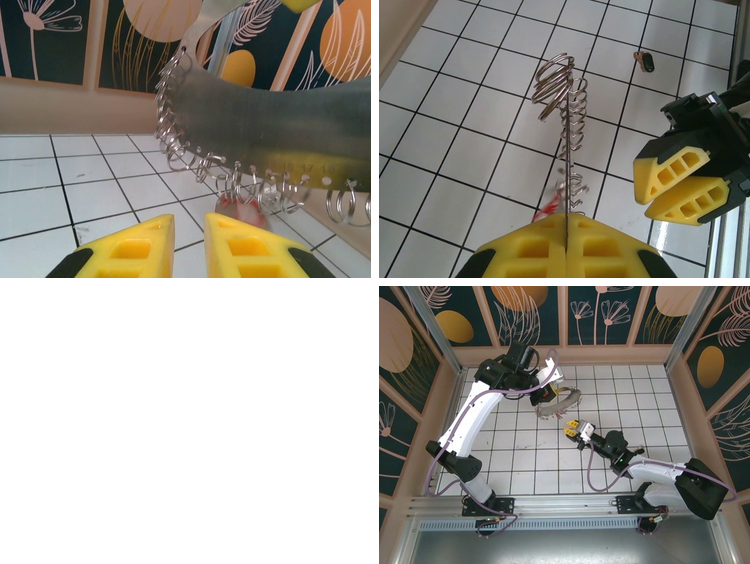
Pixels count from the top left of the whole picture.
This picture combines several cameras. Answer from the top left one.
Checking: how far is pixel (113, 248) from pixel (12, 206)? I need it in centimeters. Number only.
38.2
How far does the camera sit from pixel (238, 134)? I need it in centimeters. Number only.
13.7
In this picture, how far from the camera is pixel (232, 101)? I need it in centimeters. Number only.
13.6
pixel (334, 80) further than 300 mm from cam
Yes.
